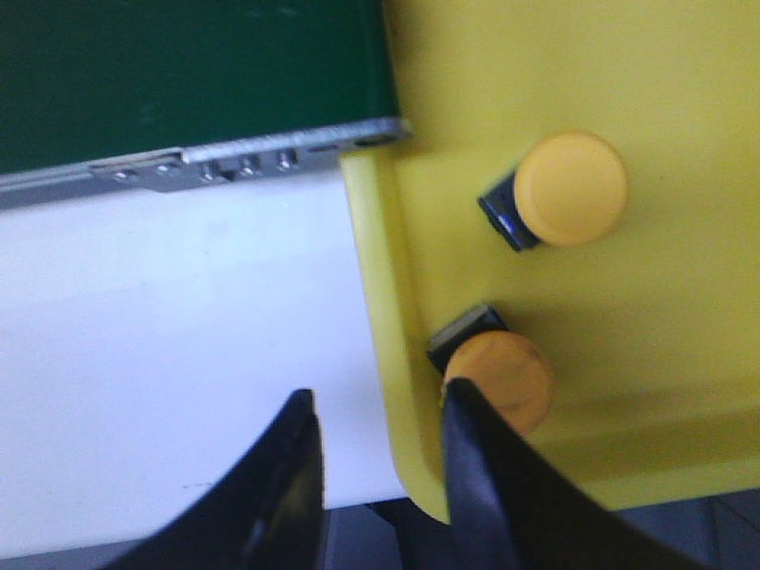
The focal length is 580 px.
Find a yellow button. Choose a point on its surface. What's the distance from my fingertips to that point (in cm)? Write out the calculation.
Where the fingertips would meet: pixel (391, 431), depth ≈ 11.7 cm
Yellow button: pixel (571, 181), depth ≈ 19.9 cm
Forward = object depth - fingertip depth = 19.9 - 11.7 = 8.2 cm
Right of the fingertips ≈ 6.3 cm
Down from the fingertips ≈ -6.2 cm
Total distance = √(forward² + right² + down²) = √(8.2² + 6.3² + (-6.2)²) = 12.1 cm
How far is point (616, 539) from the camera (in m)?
0.06
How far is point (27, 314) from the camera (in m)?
0.28
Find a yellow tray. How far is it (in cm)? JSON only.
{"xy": [643, 315], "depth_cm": 27.4}
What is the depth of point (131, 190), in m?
0.27
